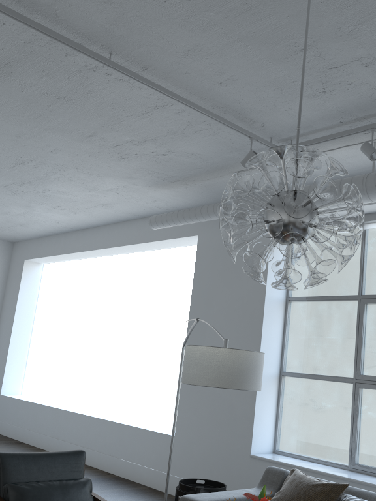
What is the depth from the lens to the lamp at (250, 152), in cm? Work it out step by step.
Edges: (253, 138), (242, 166)
Actual size across the view ≈ 22.8 cm
Size in the image = √((253 − 242)² + (166 − 138)²) = 30 px
Focal length ≈ 580 px
Distance from the camera = focal length × actual size ÷ size in the image = 580 × 22.8 ÷ 30 = 440.8 cm
